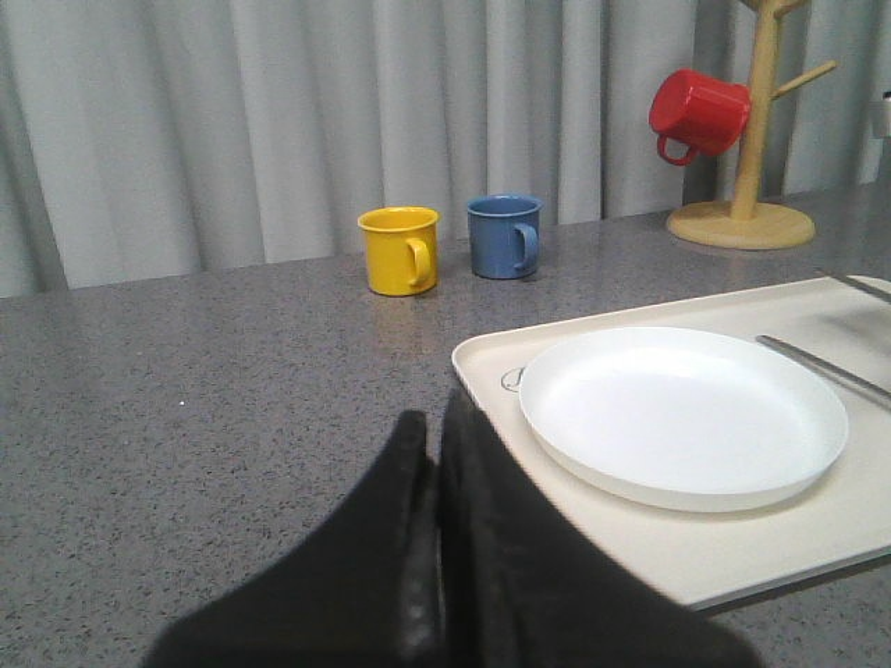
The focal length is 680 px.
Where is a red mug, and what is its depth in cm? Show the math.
Location: (695, 116)
Edge pixels: (651, 107), (741, 135)
Size in pixels = sqrt((741 - 651)^2 + (135 - 107)^2) = 94 px
Real size: about 9.5 cm
Distance = focal length * real size / size in pixels = 680 * 9.5 / 94 = 68.7 cm
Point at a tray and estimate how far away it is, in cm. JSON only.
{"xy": [670, 558], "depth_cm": 31.7}
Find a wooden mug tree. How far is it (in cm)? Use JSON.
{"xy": [746, 181], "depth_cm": 74.4}
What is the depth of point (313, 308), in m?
0.625
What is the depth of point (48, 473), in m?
0.407
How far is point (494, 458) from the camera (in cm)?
9.6
